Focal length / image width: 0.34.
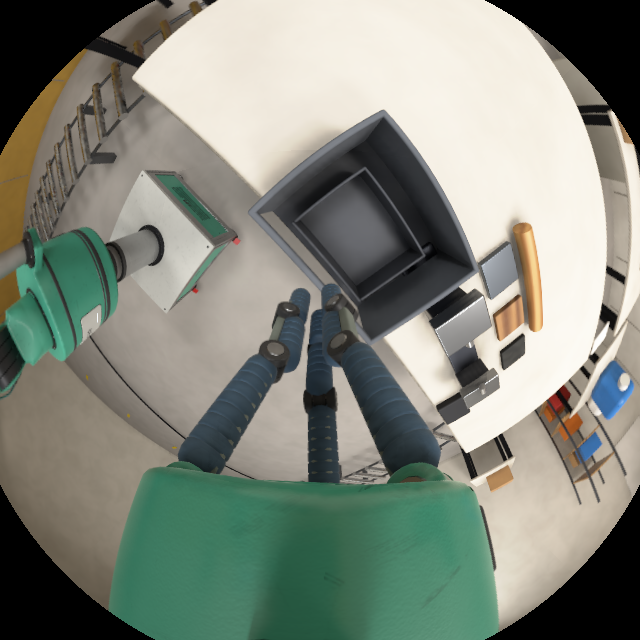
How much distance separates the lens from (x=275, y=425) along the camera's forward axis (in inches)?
76.45

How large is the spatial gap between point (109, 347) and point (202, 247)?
2003 millimetres

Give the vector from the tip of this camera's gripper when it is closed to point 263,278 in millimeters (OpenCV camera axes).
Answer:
(-312, -222, 999)

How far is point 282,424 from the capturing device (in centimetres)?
192.5

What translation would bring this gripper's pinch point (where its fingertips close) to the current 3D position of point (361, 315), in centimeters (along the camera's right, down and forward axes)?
(6.7, 0.2, 16.6)

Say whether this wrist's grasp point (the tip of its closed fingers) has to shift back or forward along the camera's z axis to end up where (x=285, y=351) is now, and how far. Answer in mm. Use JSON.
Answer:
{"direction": "back", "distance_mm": 67}

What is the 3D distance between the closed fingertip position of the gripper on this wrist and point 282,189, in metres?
0.13

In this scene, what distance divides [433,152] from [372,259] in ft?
0.68

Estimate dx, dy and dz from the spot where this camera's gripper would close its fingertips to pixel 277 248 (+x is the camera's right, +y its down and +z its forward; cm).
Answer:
(-22.0, -36.5, 91.0)

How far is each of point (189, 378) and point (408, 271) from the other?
1.94 m

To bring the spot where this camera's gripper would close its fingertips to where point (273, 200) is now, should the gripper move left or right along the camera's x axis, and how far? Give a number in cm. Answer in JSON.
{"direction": "left", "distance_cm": 4.8}

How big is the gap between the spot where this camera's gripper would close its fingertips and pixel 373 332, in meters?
0.14

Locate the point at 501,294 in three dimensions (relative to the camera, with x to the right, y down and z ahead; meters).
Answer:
(0.388, -0.054, 0.348)

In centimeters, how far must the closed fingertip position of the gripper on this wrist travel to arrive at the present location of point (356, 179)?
20.6

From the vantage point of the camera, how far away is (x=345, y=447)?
218.5cm

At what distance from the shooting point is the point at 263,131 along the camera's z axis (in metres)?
0.22

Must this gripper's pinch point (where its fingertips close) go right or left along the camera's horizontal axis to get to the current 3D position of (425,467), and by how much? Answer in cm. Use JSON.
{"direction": "right", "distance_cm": 2.5}

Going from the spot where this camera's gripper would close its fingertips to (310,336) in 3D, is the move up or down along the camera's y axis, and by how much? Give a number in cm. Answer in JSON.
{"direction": "down", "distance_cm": 2.1}

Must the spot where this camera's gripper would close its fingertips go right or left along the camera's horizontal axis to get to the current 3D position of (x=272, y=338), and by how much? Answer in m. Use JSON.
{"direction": "left", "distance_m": 0.022}

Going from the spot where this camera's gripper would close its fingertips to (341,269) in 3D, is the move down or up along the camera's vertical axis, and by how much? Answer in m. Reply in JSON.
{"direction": "up", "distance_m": 0.066}
